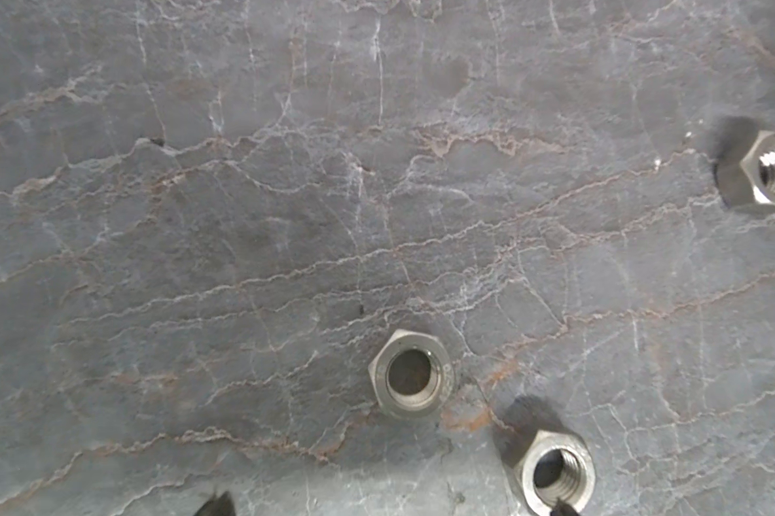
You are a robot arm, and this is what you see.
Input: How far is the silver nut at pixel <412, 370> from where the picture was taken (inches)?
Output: Roughly 5.5 in from the viewpoint.
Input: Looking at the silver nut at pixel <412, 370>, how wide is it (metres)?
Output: About 0.026 m, judging by the image.
